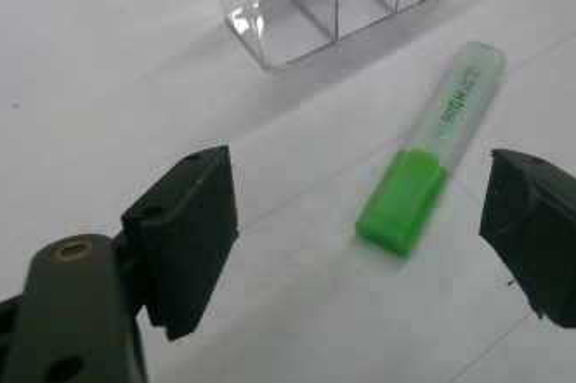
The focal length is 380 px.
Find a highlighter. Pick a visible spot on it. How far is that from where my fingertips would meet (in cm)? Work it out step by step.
Where the fingertips would meet: at (351, 191), depth ≈ 10.8 cm
Highlighter: at (427, 151), depth ≈ 16.1 cm
Forward = object depth - fingertip depth = 16.1 - 10.8 = 5.3 cm
Right of the fingertips ≈ 3.5 cm
Down from the fingertips ≈ -2.0 cm
Straight-line distance = sqrt(forward^2 + right^2 + down^2) = sqrt(5.3^2 + 3.5^2 + (-2.0)^2) = 6.7 cm
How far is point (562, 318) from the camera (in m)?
0.081
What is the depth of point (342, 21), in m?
0.218
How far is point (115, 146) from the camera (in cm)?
17.9
